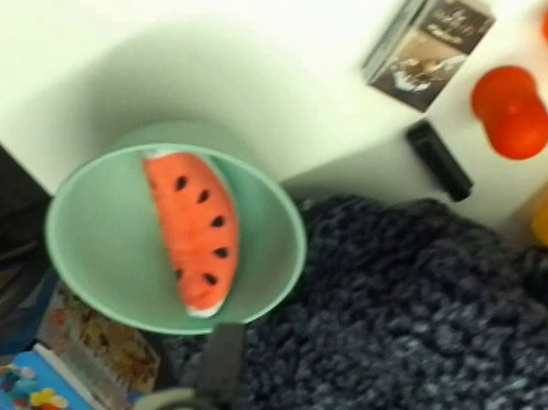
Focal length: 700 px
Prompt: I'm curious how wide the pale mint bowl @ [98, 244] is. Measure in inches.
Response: approx. 5.8 in

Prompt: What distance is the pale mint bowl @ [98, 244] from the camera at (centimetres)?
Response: approx. 49.1 cm

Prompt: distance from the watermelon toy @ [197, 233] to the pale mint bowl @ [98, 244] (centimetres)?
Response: approx. 7.1 cm

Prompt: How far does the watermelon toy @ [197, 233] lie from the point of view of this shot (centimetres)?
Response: approx. 48.4 cm

